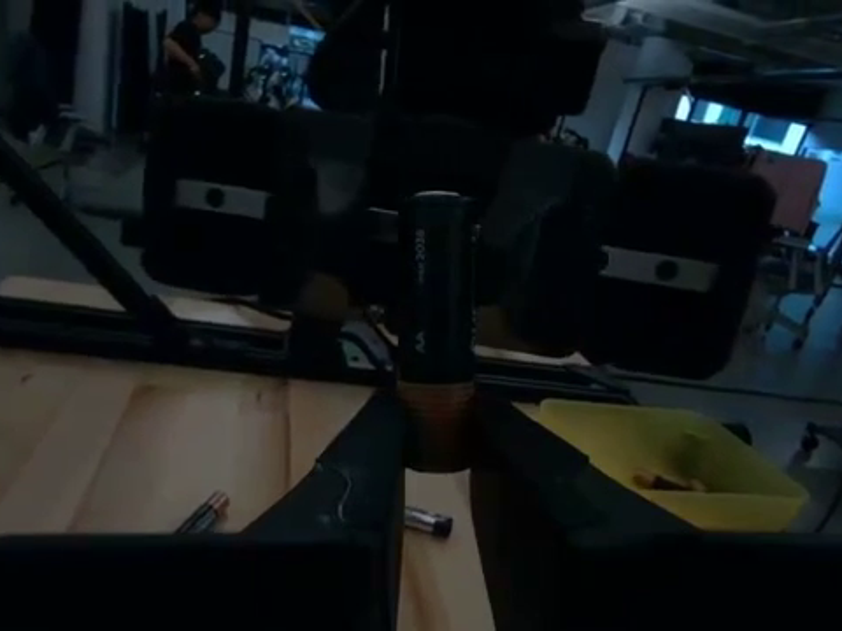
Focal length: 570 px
**Question:** For a two-finger grasp, how wide is the silvery-dark battery @ (437, 230)? [cm]
**Answer:** about 1.4 centimetres

**Question:** Depth reading at the silvery-dark battery @ (437, 230)? [cm]
**Answer:** about 11.0 centimetres

**Question:** How long is the silvery-dark battery @ (437, 230) from one end to the other? [cm]
**Answer:** about 5.3 centimetres

